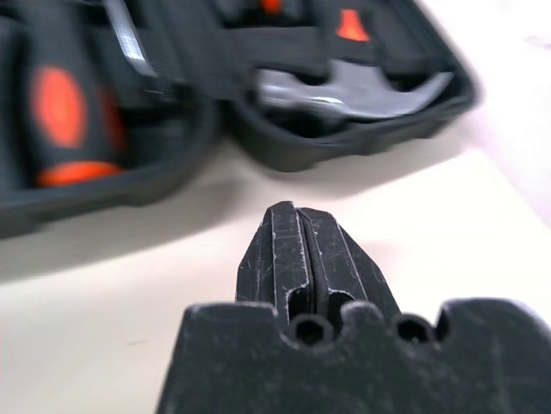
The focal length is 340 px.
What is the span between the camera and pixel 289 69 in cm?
16.6

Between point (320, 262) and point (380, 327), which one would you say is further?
point (320, 262)

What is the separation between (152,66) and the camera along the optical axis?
5.46 inches

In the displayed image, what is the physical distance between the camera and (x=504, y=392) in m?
0.040

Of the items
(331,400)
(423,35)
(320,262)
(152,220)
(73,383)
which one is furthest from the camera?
(423,35)

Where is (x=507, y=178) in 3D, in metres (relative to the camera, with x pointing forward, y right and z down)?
(0.211, 0.148, -0.017)

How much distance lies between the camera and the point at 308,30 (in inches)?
7.13

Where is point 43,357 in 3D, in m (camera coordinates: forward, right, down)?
(0.105, -0.071, 0.048)

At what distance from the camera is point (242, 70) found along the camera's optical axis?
156 millimetres

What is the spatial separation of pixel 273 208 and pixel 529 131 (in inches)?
9.82

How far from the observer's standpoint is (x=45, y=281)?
0.373ft

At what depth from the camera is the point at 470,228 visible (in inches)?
7.08

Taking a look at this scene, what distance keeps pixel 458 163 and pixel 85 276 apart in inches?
8.01

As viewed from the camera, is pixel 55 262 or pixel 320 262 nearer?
pixel 320 262

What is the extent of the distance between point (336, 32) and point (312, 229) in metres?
0.150

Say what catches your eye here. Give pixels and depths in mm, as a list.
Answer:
- hammer (353,90): 172 mm

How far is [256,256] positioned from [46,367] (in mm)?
83

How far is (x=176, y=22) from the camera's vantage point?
0.154 metres
